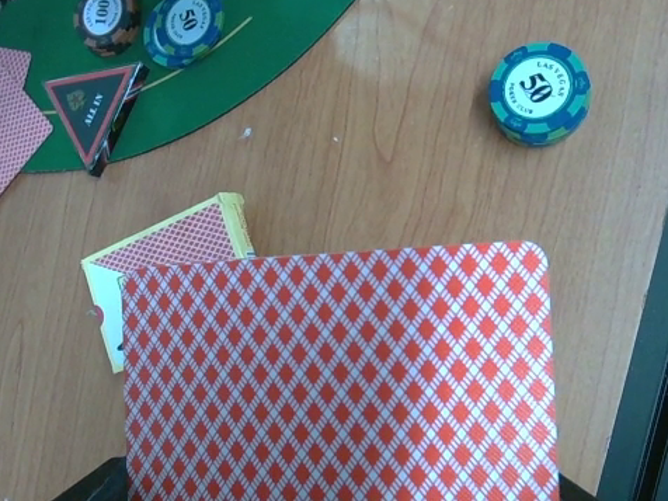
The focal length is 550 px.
Operator: Say the depth of the blue striped poker chip at pixel (542,90).
a) 5 inches
b) 3 inches
c) 2 inches
d) 9 inches
Robot: d
Operator: Determine whether the blue striped poker chip at pixel (542,90) is narrower than 3.7 inches.
a) No
b) Yes
Robot: b
